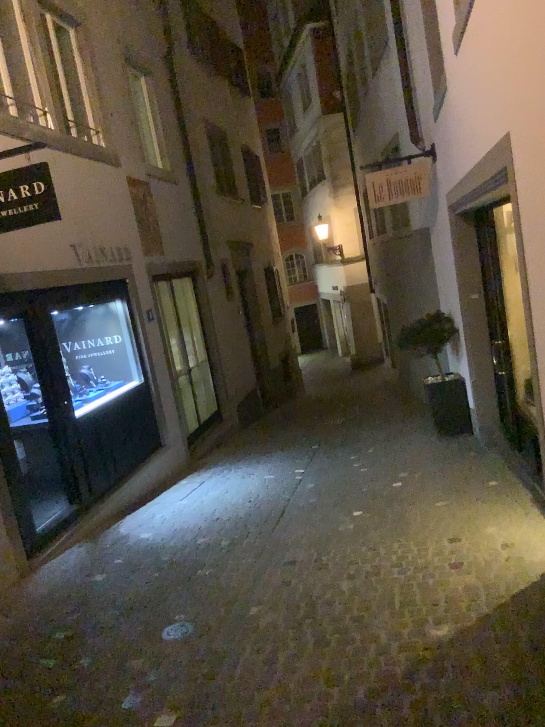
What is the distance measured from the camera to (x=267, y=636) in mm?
3111

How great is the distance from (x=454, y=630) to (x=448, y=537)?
1.19 m

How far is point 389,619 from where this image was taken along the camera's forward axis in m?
3.04

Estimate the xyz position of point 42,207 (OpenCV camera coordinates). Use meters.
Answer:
(-1.56, -1.01, 4.12)

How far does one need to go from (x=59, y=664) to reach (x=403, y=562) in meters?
2.02

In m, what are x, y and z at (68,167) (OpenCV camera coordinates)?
(-1.47, -1.36, 4.37)

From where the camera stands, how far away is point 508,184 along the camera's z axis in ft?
9.83

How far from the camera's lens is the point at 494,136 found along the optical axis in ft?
9.47

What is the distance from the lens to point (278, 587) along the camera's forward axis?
12.1 ft

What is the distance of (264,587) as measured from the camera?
3.72 m

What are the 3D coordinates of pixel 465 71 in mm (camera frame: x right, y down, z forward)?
(1133, -1657, 3523)

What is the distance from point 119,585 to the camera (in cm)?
403

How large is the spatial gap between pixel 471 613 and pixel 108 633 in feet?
6.42

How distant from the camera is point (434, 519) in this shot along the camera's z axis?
4305mm

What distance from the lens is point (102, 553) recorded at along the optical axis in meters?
4.69
